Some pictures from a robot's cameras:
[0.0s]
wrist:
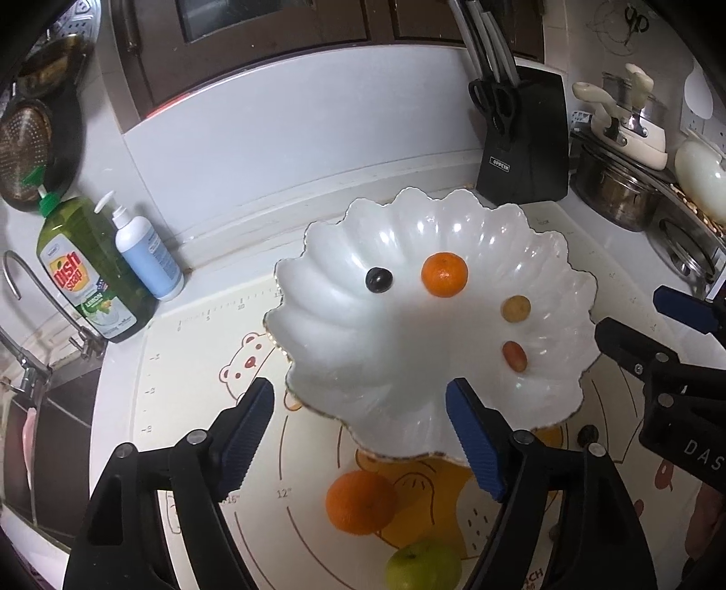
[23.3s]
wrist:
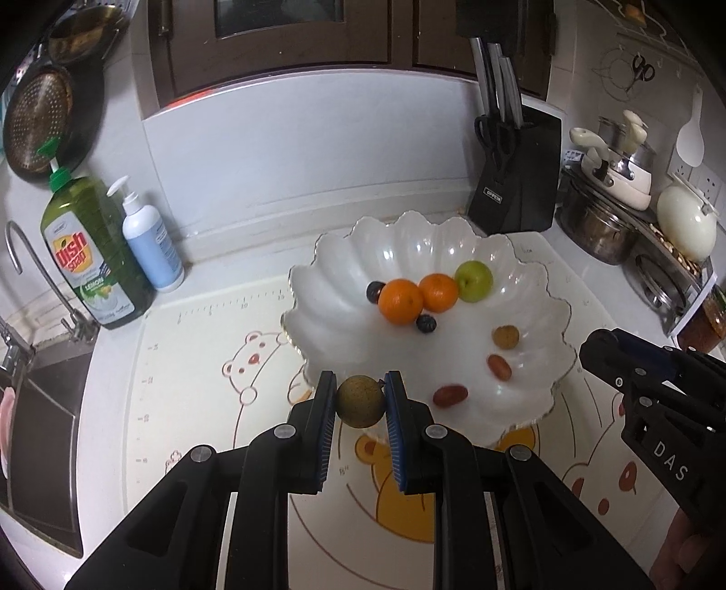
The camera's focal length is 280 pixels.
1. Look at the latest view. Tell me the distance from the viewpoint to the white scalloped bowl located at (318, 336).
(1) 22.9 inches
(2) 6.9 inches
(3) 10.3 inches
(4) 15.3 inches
(3)
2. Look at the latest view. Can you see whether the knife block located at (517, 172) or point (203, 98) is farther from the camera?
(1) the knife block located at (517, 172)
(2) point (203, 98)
(1)
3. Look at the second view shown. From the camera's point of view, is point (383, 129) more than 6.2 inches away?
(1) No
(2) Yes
(2)
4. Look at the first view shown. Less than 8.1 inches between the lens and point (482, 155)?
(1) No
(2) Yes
(1)
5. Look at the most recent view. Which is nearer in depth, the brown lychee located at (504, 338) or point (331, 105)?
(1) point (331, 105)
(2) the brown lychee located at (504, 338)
(2)
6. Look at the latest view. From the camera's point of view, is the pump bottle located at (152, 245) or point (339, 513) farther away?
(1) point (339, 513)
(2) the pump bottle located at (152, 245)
(2)
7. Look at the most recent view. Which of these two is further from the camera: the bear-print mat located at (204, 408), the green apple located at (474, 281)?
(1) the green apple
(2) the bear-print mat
(1)
